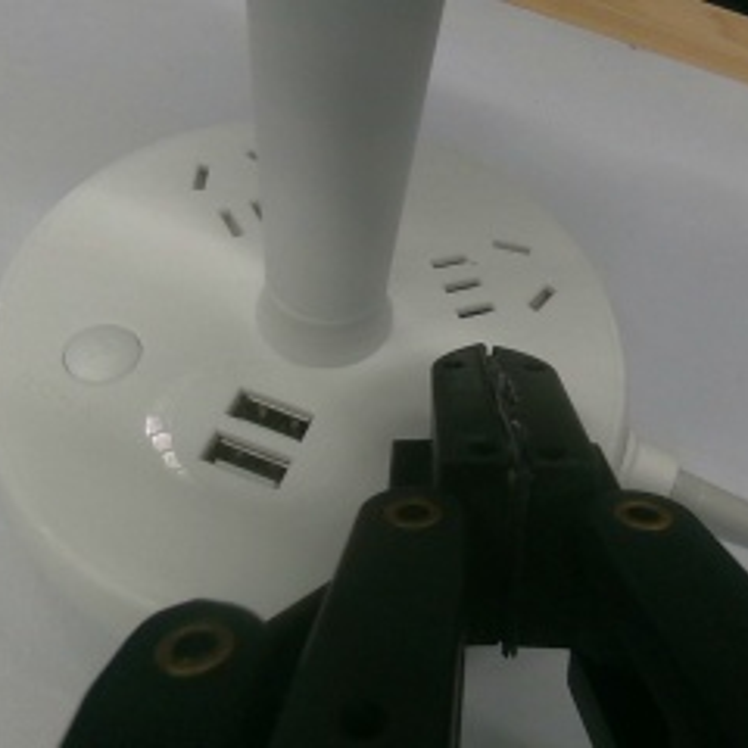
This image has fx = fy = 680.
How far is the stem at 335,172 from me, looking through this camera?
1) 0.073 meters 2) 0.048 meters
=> 1
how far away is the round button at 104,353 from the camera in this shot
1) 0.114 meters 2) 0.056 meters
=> 1
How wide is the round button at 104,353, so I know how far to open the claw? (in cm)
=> 1.3 centimeters
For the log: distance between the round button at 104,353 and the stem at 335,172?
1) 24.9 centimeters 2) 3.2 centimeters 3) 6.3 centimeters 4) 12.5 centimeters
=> 3
